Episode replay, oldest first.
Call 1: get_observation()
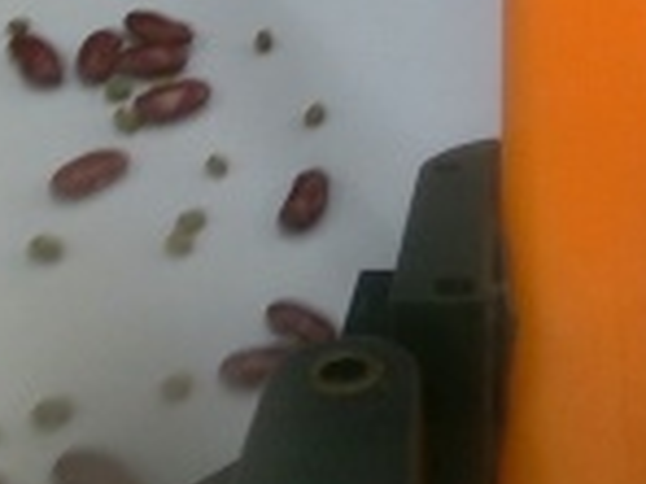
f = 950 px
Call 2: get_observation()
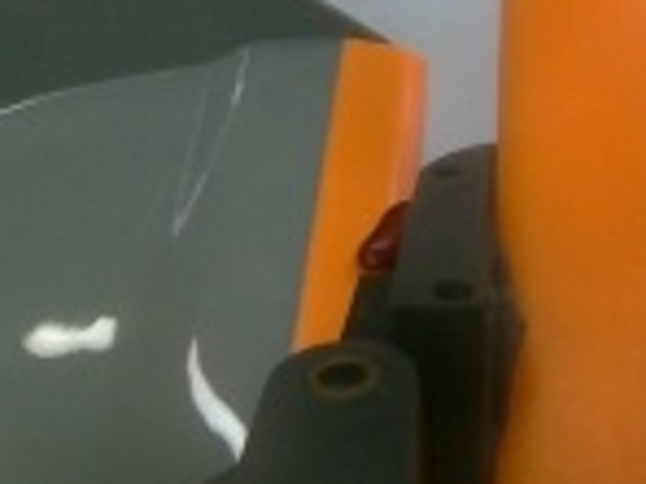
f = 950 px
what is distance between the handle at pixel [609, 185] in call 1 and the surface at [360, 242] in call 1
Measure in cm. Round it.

around 12 centimeters

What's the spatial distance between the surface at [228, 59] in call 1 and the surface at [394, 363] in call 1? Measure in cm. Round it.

around 16 centimeters

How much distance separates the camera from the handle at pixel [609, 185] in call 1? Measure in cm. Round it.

around 8 centimeters

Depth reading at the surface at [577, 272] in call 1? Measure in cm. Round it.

around 8 centimeters

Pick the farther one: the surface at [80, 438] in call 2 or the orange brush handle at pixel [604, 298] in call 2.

the surface at [80, 438] in call 2

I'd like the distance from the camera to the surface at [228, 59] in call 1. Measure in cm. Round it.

around 23 centimeters

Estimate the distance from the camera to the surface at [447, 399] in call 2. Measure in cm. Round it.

around 8 centimeters

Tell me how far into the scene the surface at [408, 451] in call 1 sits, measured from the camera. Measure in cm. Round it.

around 6 centimeters

